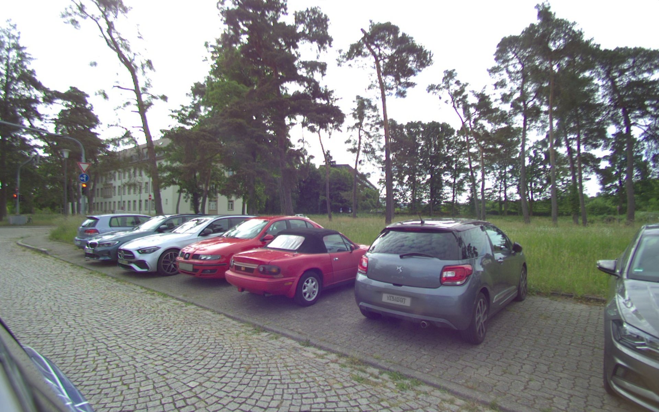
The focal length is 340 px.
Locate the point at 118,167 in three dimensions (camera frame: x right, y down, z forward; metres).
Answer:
(-17.44, -3.06, 29.01)

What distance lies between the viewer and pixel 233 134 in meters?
16.5

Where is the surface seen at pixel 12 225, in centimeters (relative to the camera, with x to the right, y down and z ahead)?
(-3428, 215, 3760)

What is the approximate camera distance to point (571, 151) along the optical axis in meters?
44.8

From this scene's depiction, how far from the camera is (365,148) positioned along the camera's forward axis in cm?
5876

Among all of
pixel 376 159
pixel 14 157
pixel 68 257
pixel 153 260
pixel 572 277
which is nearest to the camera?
pixel 572 277

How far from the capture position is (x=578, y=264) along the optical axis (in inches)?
313

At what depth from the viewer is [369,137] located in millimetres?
58626

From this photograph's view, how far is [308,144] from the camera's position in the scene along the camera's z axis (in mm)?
18324

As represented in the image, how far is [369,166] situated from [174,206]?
120 feet

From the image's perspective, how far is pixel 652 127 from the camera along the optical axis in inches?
1369

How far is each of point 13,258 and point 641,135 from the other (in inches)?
2063

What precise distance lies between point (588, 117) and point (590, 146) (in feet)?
21.7

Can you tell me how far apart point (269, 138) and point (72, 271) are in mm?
9585

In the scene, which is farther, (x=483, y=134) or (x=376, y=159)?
(x=376, y=159)

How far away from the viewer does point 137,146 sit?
30648mm

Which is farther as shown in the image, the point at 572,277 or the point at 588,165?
the point at 588,165

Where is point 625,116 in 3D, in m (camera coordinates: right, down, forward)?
(31.58, -8.95, 35.92)

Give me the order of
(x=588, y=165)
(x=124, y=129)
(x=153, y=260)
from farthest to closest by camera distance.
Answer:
1. (x=588, y=165)
2. (x=124, y=129)
3. (x=153, y=260)

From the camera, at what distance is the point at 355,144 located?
5945cm

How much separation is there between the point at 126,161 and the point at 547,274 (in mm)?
30849

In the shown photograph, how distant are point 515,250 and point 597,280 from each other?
2.34m
